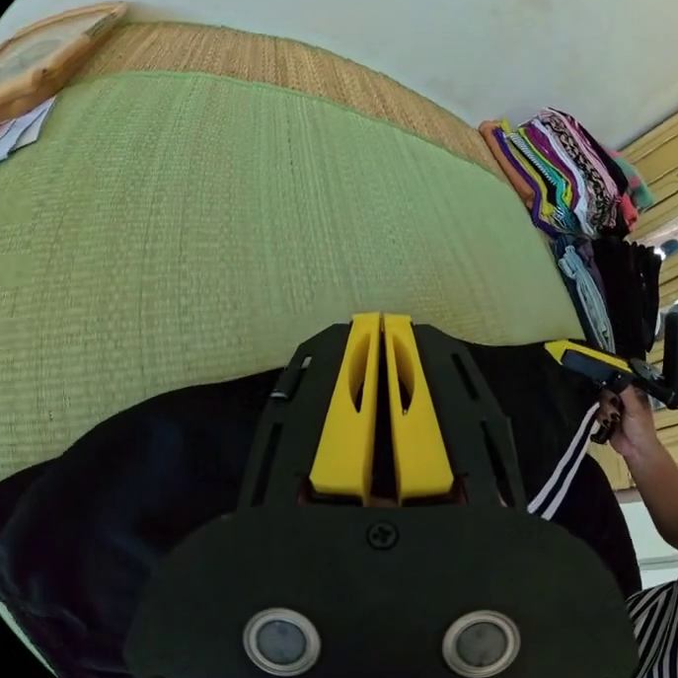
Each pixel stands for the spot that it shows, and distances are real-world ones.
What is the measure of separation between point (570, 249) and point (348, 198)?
2.651 ft

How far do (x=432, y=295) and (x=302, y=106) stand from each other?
0.421 meters

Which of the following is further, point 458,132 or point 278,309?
point 458,132

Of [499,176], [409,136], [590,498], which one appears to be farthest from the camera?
[499,176]

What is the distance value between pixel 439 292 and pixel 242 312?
0.936ft

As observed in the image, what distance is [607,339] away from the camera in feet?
2.032

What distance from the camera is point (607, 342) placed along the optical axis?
0.621m

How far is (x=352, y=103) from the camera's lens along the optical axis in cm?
48.4

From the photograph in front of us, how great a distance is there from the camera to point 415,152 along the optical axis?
0.522m

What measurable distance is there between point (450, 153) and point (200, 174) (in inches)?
25.71

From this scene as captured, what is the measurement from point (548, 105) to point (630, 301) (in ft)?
3.094

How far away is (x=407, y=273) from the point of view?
0.382 m

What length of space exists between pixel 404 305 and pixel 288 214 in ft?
0.625

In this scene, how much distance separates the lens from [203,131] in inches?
11.89

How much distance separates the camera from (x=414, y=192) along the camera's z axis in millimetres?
462

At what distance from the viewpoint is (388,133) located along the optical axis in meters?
0.499

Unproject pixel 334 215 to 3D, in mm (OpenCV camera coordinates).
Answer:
(-10, -167, 358)

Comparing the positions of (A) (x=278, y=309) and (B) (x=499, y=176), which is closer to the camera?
(A) (x=278, y=309)

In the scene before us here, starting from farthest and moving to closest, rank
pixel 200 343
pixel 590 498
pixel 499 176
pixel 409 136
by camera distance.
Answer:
pixel 499 176, pixel 409 136, pixel 590 498, pixel 200 343

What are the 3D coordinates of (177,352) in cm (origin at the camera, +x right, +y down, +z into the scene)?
(-14.6, 1.3, 23.0)

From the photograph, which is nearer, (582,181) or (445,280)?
(445,280)

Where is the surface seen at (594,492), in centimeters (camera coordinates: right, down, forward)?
(51.7, 33.9, 36.5)

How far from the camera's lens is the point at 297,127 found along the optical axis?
0.379 metres
